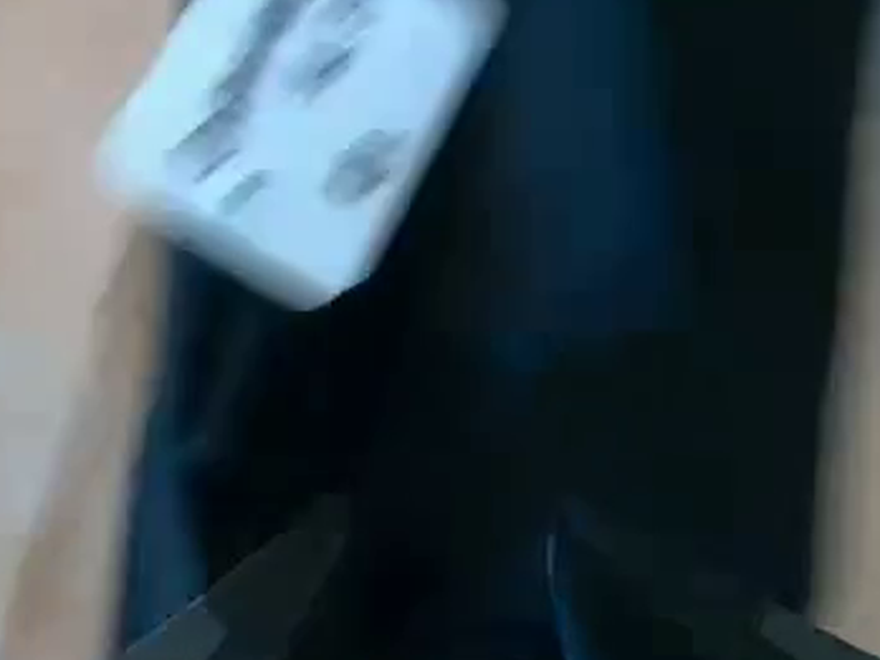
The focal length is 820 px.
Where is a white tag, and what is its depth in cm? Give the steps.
Location: (281, 201)
Opposite edges: (182, 16), (425, 162)
Size in the image = √((425 - 182)² + (162 - 16)²) = 283 px
Real size ≈ 4.5 cm
Distance = focal length · real size / size in the image = 820 · 4.5 / 283 = 13.0 cm
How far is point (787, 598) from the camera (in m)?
0.146
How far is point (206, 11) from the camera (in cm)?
13.0
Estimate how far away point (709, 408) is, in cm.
14.1
